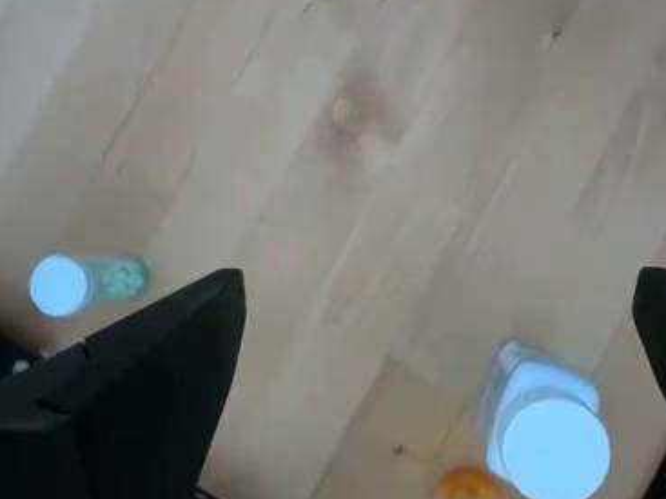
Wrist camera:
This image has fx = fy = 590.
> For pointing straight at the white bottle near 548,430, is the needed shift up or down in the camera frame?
down
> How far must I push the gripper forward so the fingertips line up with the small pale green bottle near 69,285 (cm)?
13.0
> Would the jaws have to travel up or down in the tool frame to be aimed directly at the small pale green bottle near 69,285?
down
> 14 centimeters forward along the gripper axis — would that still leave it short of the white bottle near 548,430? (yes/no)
no
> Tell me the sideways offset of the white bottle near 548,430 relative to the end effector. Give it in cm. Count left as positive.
-5.1
